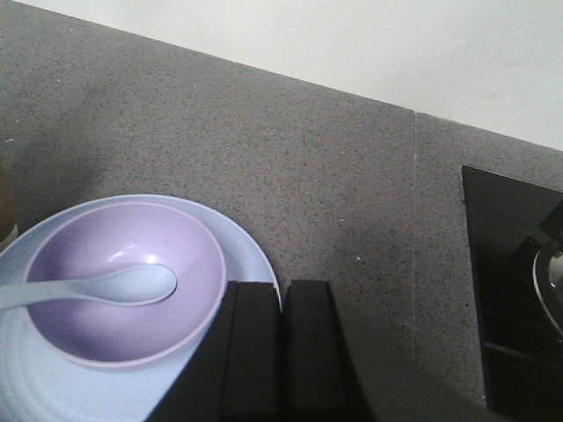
How far is the spot at <95, 271> from where the picture was taken (millimetres)? Leave out the unit.
346
How much distance separates the camera from the spot at <318, 86> (millimetres)? Leave out the unit.
619
camera distance: the spot at <439, 157> less than the spot at <32, 270>? Reply YES or NO.
NO.
What's the range from the camera to the spot at <61, 336> (millimetres)? Leave out the unit.
292
In terms of distance to the camera, which is greater: the spot at <108, 21> or the spot at <524, 182>?
spot at <108, 21>
